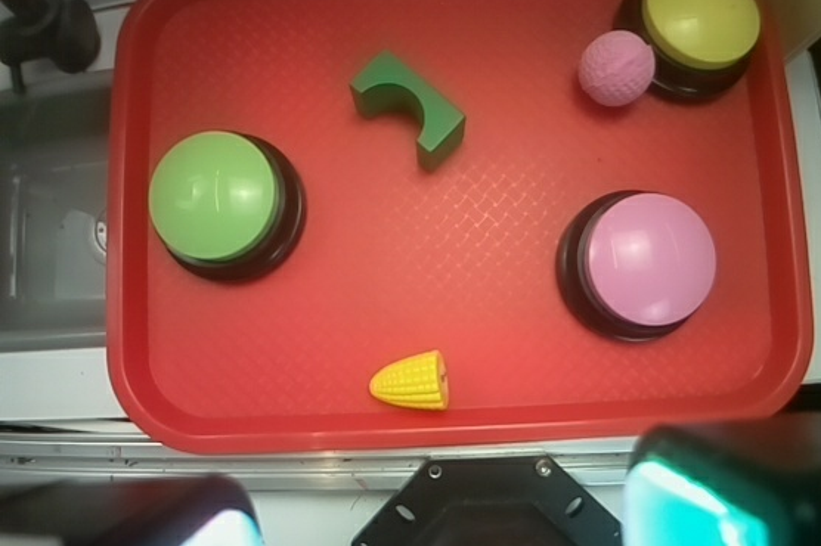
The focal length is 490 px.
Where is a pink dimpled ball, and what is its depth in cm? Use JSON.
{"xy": [616, 68], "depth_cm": 27.9}
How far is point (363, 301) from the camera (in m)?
0.298
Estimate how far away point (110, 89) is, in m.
0.310
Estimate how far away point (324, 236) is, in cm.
29.9
